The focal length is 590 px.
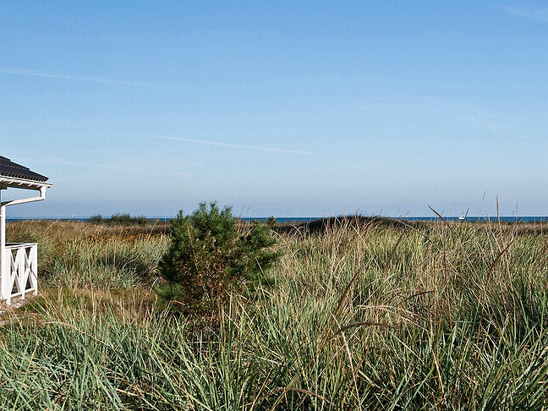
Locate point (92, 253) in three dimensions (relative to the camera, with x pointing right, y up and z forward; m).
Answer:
(-4.09, -1.08, 13.46)

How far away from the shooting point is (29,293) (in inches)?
463

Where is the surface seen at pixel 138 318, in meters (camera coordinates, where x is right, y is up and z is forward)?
(-0.97, -0.81, 4.28)

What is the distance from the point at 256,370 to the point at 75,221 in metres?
24.2

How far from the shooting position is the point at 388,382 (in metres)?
2.95

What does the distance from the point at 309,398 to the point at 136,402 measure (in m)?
0.89

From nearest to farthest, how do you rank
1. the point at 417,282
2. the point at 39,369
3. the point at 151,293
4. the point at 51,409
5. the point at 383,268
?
the point at 51,409 < the point at 39,369 < the point at 417,282 < the point at 383,268 < the point at 151,293

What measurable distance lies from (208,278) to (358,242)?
181 cm

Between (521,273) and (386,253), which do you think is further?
(386,253)

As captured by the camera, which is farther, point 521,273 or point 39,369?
point 521,273

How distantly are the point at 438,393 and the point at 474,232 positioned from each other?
5.43 m

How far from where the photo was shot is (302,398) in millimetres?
2665

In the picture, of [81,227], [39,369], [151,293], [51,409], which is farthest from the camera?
[81,227]

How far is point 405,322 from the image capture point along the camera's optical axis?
3.34 metres

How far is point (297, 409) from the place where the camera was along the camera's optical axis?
2.78 metres

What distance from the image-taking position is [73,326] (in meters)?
3.80

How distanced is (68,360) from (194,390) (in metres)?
0.95

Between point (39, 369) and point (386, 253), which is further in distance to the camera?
point (386, 253)

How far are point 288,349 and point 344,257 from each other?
2459mm

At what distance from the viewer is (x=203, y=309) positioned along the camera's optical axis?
6377 mm

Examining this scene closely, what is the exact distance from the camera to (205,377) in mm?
2813

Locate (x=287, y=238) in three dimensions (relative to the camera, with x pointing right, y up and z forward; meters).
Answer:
(0.23, -0.52, 9.54)

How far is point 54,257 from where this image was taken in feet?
48.2
